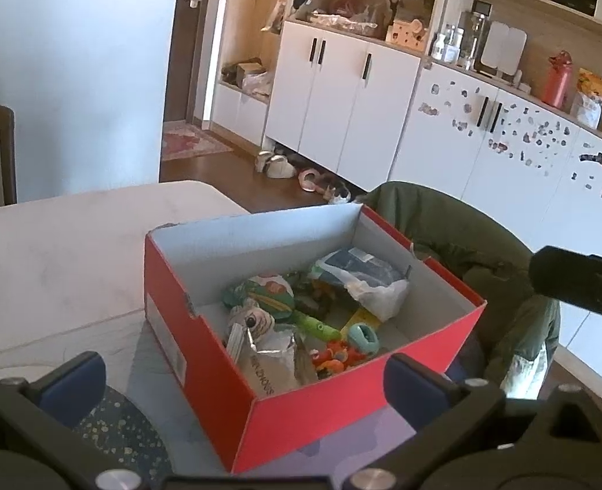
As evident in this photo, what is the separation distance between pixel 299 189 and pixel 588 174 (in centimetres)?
159.2

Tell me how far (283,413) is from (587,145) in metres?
1.65

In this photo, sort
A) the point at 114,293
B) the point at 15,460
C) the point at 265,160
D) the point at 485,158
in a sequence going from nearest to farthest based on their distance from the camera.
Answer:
the point at 15,460 < the point at 114,293 < the point at 485,158 < the point at 265,160

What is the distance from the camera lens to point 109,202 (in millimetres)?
577

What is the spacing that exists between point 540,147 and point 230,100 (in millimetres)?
2040

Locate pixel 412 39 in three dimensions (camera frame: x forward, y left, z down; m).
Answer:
(1.926, -0.576, -1.019)

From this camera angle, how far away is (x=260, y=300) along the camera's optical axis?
0.42 metres

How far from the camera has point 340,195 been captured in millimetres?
2345

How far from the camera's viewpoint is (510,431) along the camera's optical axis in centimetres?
8.1

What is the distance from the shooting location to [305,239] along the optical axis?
481 mm

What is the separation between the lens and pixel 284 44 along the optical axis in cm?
232.7

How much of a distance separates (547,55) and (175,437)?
203.7 cm

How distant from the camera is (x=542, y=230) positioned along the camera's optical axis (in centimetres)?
157.6

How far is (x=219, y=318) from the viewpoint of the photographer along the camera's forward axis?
0.44m

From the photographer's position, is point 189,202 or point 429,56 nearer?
point 189,202

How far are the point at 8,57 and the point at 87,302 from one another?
3.013 ft

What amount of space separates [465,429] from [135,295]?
0.41 meters

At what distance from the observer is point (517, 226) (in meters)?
1.66

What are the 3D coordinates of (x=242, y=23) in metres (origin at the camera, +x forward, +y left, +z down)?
(2.685, 0.371, -1.539)

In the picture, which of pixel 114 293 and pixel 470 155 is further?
pixel 470 155

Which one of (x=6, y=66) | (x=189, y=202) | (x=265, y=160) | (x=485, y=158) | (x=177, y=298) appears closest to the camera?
(x=177, y=298)

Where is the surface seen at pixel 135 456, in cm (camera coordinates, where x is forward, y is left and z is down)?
(28.1, 12.2, 16.1)
